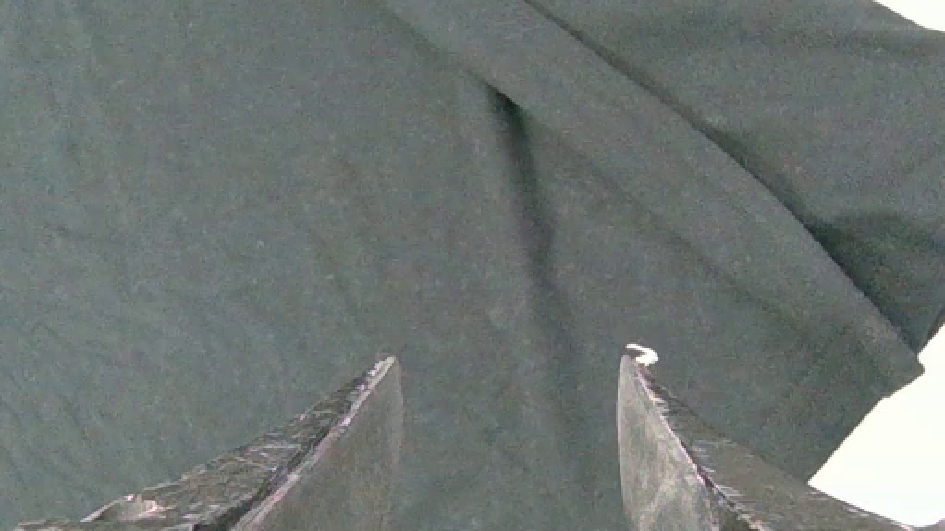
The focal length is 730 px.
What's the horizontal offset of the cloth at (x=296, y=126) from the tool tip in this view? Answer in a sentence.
Taken left-right from the claw, the cloth at (x=296, y=126) is located 9.1 centimetres to the left.
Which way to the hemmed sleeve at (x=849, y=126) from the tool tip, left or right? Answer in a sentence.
Relative to my fingers, the hemmed sleeve at (x=849, y=126) is on my right.
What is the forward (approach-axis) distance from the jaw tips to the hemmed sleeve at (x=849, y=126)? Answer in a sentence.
In the pointing direction, the distance still to close between the jaws and the hemmed sleeve at (x=849, y=126) is 9.8 centimetres.
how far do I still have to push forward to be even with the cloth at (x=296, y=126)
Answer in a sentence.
Ignoring sideways offset, the cloth at (x=296, y=126) is ahead of the fingertips along the approach axis by 15.5 centimetres.
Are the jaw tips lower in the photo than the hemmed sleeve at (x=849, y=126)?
Yes.
